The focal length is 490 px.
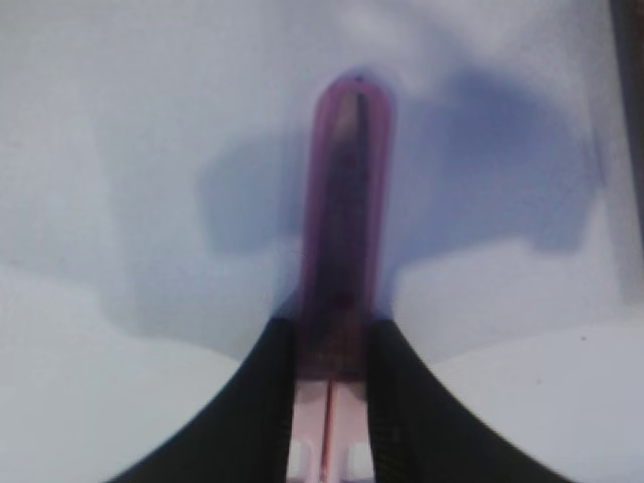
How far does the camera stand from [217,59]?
8.8 centimetres

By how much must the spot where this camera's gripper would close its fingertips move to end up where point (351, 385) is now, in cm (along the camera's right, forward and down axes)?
(0.5, 0.0, 0.7)

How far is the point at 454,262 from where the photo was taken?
0.356 feet

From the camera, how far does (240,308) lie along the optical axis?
114 mm

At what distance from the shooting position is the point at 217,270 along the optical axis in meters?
0.109

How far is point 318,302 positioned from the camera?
0.113 m

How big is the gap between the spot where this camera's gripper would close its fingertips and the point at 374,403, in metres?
0.021

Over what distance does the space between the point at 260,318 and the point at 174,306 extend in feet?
0.065

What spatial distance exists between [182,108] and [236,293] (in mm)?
43

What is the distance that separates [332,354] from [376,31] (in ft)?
0.240

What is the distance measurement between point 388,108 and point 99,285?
7.4 cm

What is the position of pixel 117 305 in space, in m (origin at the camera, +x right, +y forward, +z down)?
(-0.047, 0.114, 0.018)

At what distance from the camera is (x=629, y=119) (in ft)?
0.306

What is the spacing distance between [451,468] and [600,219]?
2.59 inches

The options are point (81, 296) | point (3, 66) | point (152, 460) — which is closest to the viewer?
point (152, 460)

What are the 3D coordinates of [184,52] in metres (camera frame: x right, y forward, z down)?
(-0.024, 0.087, -0.030)

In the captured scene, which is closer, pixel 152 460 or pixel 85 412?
pixel 152 460

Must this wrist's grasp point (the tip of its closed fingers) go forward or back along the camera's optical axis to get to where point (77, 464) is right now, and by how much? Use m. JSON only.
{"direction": "forward", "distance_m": 0.019}

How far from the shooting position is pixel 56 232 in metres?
0.105

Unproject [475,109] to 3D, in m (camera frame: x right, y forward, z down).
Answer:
(0.028, 0.093, -0.022)

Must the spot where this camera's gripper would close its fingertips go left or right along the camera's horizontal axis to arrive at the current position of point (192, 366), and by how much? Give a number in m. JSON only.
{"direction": "left", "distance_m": 0.034}

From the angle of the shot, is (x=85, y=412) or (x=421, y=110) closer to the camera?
(x=421, y=110)

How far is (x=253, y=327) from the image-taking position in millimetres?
117

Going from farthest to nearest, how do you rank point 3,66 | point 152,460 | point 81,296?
point 81,296 → point 3,66 → point 152,460

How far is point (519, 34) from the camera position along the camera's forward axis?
0.283 ft

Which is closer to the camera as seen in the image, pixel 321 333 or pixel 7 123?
pixel 7 123
